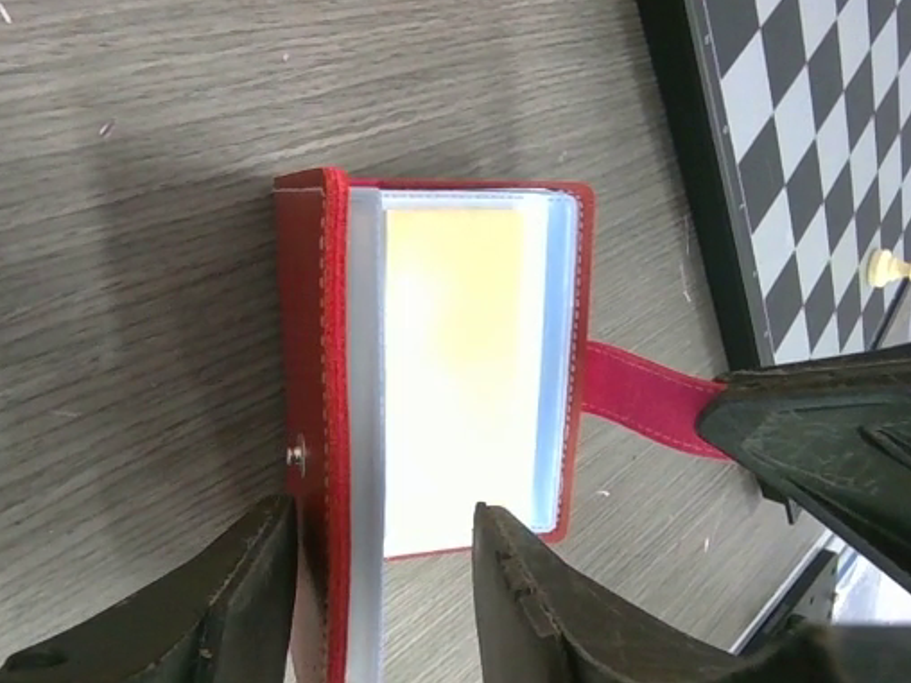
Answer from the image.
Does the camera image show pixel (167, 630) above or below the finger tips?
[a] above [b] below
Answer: b
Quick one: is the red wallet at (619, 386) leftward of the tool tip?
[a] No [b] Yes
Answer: a
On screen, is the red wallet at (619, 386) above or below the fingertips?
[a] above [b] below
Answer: a
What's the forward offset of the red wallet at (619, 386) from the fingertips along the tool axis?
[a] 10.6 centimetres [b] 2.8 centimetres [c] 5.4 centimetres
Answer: c
